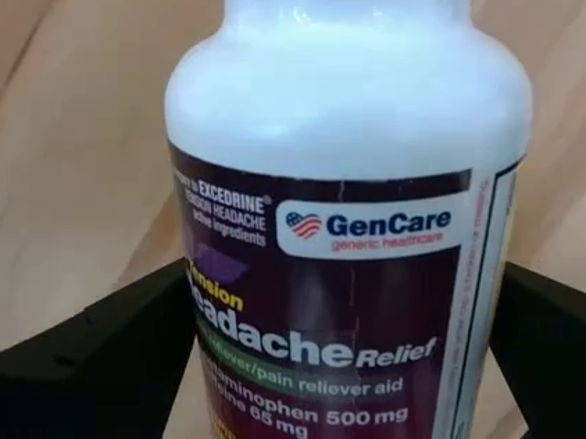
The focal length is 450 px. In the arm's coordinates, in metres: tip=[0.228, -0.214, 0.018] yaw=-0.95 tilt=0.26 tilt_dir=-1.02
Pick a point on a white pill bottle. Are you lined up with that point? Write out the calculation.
White pill bottle: at (349, 100)
Going straight down, the gripper lands at: (341, 271)
Offset right in the picture ≈ -0.012 m
Offset up in the picture ≈ 0.047 m
Picture right, in the arm's axes = (cos(yaw), sin(yaw)) = (cos(-0.95), sin(-0.95)) = (0.582, -0.813)
Picture up, in the arm's axes = (-sin(yaw), cos(yaw)) = (0.813, 0.582)
Move = offset right × picture right + offset up × picture up = -0.012 × (0.582, -0.813) + 0.047 × (0.813, 0.582) = (0.031, 0.037) m
Goal = tip + move = (0.228, -0.214) + (0.031, 0.037) = (0.259, -0.177) m
Length of the move = √(0.031² + 0.037²) = 0.048 m
Lined up (within 0.02 m)? 0.048 ≥ 0.02, so no
